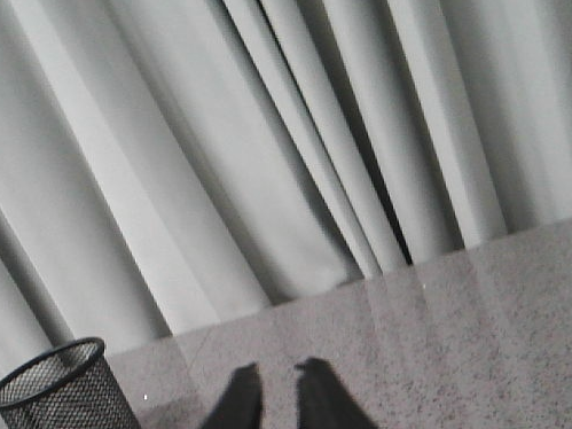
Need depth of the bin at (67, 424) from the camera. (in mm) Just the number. 393
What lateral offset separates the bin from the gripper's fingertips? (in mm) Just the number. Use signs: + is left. 147
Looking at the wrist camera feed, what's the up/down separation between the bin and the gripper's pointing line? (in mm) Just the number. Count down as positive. 180
